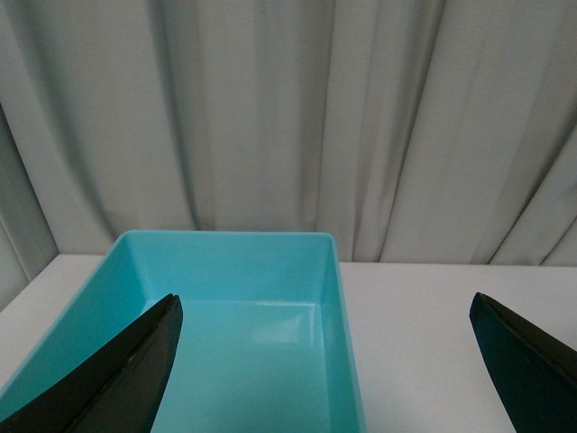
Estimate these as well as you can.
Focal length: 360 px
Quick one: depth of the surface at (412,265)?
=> 526 mm or so.
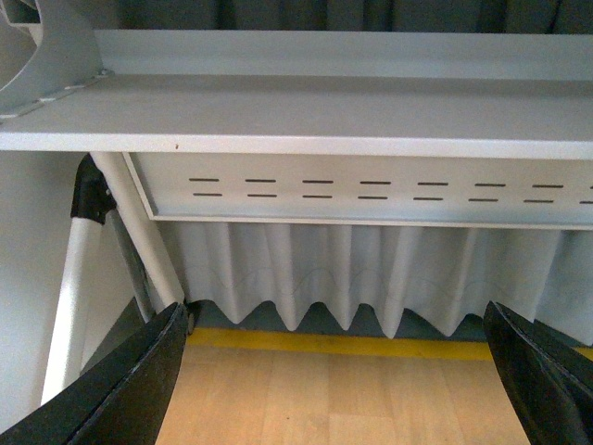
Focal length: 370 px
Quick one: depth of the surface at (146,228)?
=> 613 mm or so.
